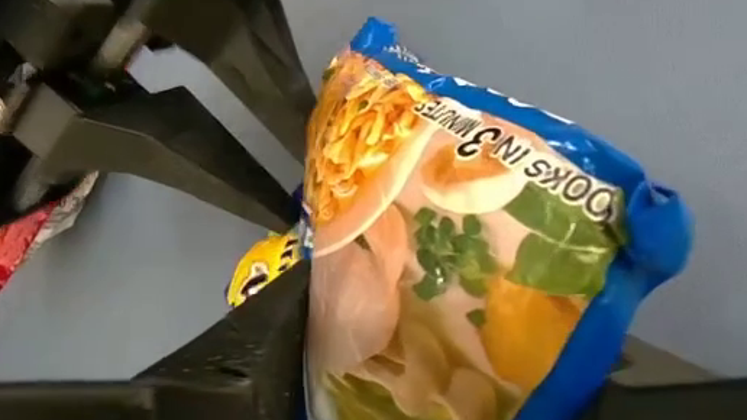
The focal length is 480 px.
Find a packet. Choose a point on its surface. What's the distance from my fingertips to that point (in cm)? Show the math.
Where the fingertips would meet: pixel (405, 287), depth ≈ 10.9 cm
Packet: pixel (501, 236), depth ≈ 6.3 cm
Forward = object depth − fingertip depth = 6.3 − 10.9 = -4.6 cm
Right of the fingertips ≈ 0.9 cm
Down from the fingertips ≈ -1.4 cm
Distance = √(forward² + right² + down²) = √((-4.6)² + 0.9² + (-1.4)²) = 4.9 cm
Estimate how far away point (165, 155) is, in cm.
13.9
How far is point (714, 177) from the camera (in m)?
0.104
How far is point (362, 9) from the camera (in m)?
0.184
